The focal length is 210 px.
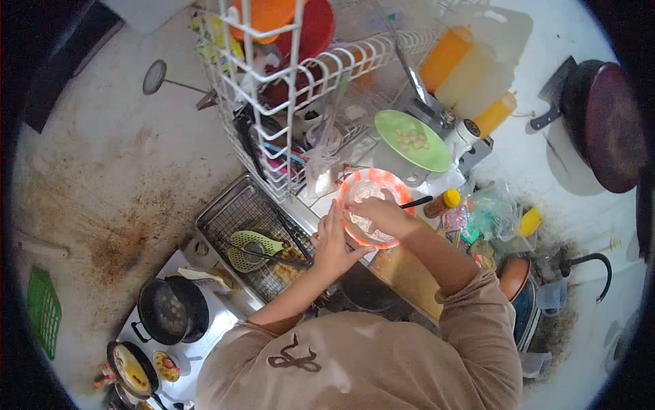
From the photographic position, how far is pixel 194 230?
2.075 feet

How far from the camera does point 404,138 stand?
43.0 cm

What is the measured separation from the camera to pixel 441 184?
1.696 feet

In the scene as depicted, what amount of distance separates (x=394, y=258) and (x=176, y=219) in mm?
642

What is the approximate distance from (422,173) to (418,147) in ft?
0.51

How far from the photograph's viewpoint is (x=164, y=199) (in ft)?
1.41

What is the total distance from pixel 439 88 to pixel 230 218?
2.533 ft

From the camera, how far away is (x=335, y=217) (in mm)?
414

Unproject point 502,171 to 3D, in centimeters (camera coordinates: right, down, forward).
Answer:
(56.4, -12.9, 51.5)

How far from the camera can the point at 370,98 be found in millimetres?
563

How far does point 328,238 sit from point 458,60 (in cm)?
52.6

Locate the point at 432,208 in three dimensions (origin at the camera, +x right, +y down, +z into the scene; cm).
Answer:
(27.0, -0.5, 51.9)

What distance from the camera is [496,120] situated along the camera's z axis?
1.246ft

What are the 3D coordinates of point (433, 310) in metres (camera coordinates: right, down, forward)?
(0.262, 0.257, 0.451)

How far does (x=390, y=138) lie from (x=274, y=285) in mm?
560

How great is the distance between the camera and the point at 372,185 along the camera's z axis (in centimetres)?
51.3

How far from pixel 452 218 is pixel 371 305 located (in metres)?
0.76

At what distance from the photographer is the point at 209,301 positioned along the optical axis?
1.709 feet
